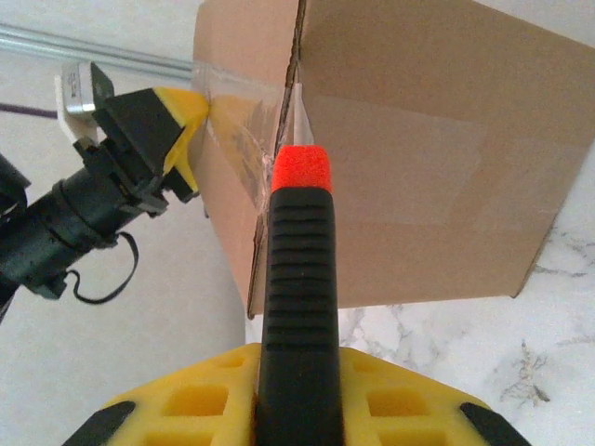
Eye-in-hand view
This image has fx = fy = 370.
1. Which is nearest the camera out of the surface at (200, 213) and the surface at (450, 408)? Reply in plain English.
The surface at (450, 408).
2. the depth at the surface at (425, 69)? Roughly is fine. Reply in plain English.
It's roughly 5 in from the lens.
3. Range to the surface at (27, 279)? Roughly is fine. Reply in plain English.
Looks like 11 in.
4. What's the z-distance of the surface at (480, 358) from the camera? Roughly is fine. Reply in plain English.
I'd say 9 in.
